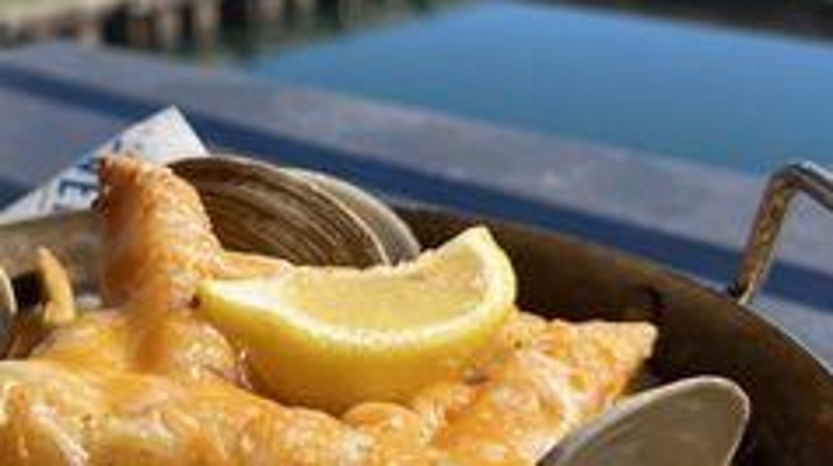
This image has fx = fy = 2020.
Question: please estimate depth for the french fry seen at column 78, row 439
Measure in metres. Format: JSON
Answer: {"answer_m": 0.253}

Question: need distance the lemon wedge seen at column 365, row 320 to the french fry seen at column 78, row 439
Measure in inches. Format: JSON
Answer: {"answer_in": 2.0}

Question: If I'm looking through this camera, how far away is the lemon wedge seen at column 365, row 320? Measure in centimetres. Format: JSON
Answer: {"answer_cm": 28.6}

